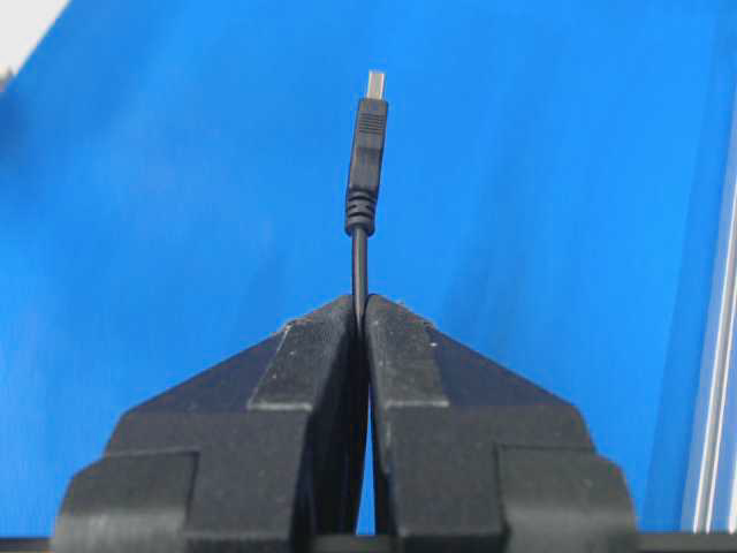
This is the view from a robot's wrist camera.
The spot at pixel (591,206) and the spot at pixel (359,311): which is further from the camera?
spot at pixel (591,206)
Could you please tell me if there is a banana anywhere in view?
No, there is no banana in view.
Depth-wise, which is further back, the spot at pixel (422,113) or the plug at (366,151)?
spot at pixel (422,113)
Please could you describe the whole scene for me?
Two dark gripper fingers come in from the bottom of the view and hold a black cable, with its connector pointing away from them. Behind it is a bright blue surface, with a pale metallic-looking strip along the right side and a lighter patch in the top left corner.
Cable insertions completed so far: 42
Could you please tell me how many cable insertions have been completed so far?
42 cable insertions
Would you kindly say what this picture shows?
A pair of dark gripper fingers holds a black cable with a metal-tipped connector over a blue surface.
